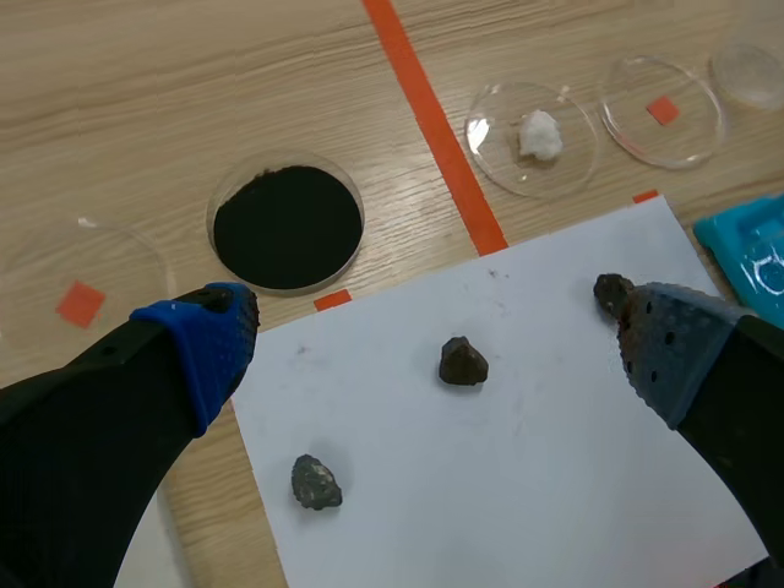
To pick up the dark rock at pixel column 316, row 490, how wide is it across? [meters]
Probably around 0.019 m.
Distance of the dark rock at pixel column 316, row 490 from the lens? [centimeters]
About 22.3 cm from the camera.
